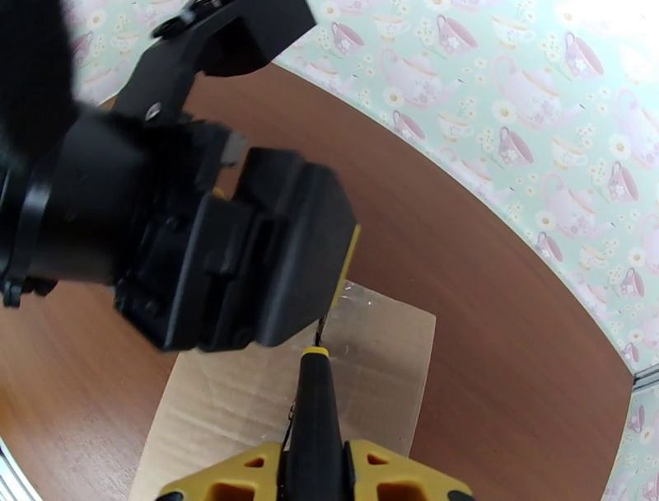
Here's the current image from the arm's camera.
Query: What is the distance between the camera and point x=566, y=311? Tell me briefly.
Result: Along the camera's viewing axis, point x=566, y=311 is 17.6in out.
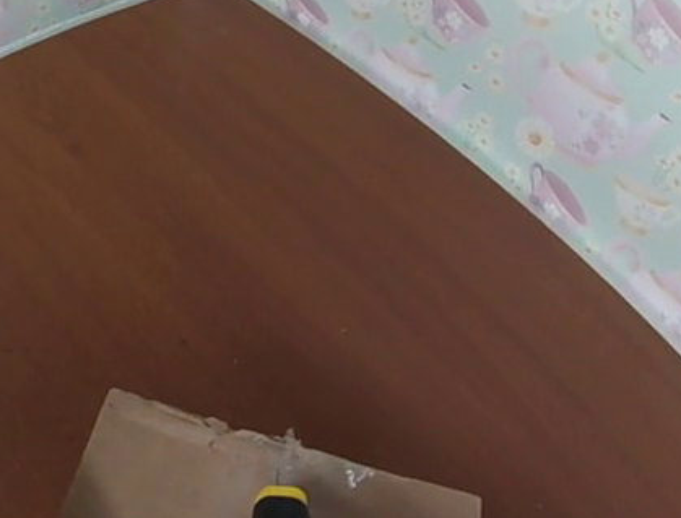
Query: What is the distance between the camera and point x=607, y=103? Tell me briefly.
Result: Along the camera's viewing axis, point x=607, y=103 is 20.1in out.
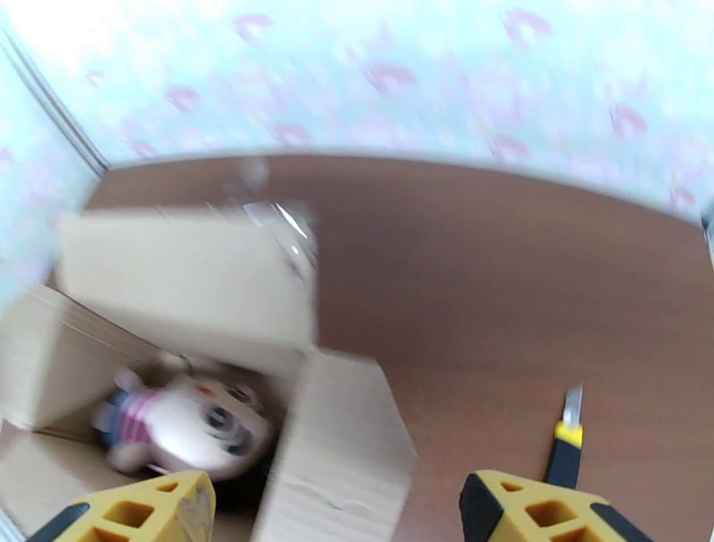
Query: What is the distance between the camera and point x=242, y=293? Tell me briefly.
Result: Along the camera's viewing axis, point x=242, y=293 is 8.2in out.
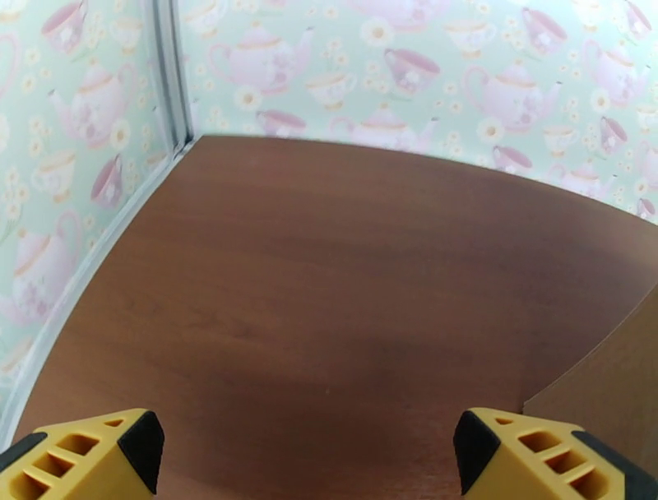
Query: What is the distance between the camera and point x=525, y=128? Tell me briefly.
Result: Along the camera's viewing axis, point x=525, y=128 is 14.3in out.
